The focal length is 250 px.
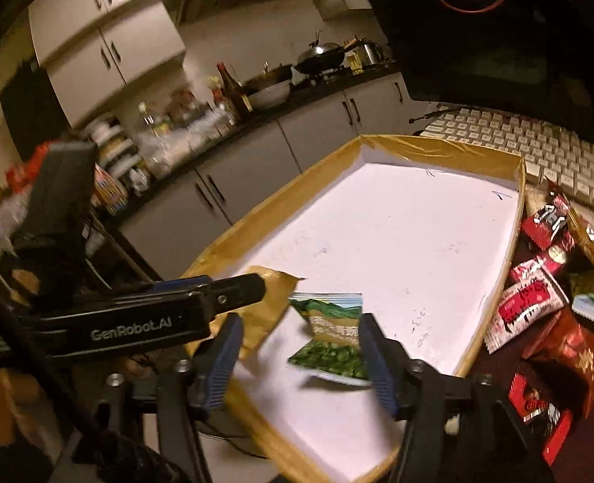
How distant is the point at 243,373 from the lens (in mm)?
159

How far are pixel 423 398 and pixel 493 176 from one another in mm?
241

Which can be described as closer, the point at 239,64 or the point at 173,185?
the point at 173,185

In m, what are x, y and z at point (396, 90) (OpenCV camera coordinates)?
(0.542, -0.846, 1.103)

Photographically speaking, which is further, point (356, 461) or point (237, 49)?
point (237, 49)

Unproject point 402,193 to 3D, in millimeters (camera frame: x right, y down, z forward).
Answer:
(112, -52, 245)

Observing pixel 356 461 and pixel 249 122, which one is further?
pixel 249 122

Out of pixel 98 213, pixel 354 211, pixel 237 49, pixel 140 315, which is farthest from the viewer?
pixel 237 49

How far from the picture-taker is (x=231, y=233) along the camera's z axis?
245 millimetres

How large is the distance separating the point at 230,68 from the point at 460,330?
1.508 metres

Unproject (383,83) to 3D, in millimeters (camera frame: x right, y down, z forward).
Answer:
(446, -839, 1052)

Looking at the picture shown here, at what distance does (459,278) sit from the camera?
14.7 centimetres

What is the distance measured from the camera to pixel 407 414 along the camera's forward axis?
59 mm

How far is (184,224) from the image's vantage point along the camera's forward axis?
2.899ft

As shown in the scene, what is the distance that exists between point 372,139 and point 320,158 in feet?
2.643

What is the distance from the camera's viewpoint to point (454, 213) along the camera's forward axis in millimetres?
194

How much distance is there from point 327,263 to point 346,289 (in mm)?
36

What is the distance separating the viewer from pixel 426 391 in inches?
2.36

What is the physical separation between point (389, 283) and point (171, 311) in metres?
0.145

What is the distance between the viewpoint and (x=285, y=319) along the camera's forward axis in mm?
183

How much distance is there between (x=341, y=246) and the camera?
0.727ft

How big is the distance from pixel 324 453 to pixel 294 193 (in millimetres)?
249

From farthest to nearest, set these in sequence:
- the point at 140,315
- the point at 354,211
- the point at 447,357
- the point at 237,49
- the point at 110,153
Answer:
1. the point at 237,49
2. the point at 110,153
3. the point at 354,211
4. the point at 447,357
5. the point at 140,315
